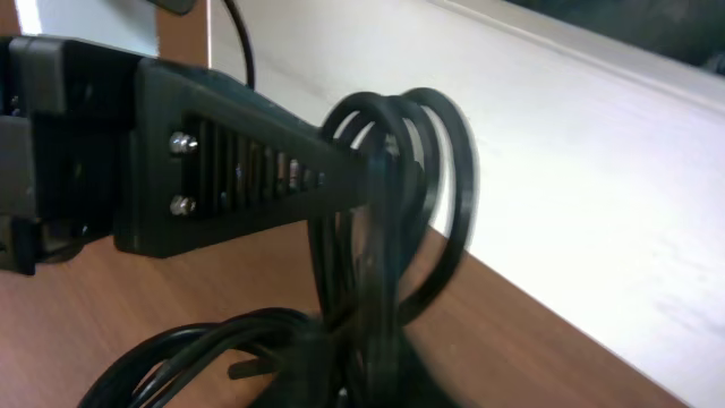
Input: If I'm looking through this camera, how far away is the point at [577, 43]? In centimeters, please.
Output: 47.8 cm
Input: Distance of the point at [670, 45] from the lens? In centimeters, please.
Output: 43.8 cm
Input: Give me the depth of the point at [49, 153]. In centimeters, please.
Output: 10.0 cm
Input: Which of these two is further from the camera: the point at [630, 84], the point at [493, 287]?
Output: the point at [493, 287]
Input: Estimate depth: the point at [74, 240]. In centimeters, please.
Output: 11.7 cm
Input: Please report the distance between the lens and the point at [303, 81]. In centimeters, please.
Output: 80.8 cm
